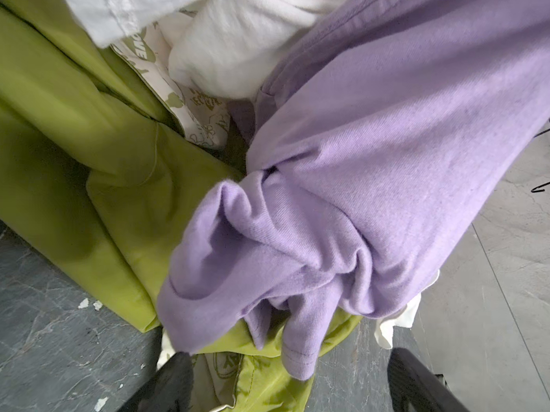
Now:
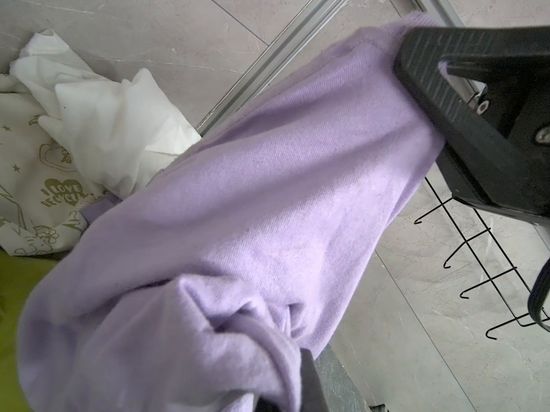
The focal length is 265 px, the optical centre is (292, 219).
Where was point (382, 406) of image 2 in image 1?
[440, 376]
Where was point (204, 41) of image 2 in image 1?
out of view
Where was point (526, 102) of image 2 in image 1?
moved
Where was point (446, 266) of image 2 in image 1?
out of view
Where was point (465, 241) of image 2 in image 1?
out of view
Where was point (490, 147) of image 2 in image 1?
moved
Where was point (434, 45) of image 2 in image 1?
moved
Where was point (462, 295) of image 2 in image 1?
out of view
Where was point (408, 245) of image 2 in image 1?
[513, 216]
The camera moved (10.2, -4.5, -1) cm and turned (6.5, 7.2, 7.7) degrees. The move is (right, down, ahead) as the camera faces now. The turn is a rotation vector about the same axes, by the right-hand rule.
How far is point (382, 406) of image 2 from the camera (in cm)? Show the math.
Match in image 1: (440, 376)
Lens distortion: small, but non-square pixels can throw off triangulation
Depth by eye ≈ 62.4 cm
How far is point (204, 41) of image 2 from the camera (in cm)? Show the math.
Match in image 1: out of view, so can't triangulate
Depth by eye ≈ 43.2 cm
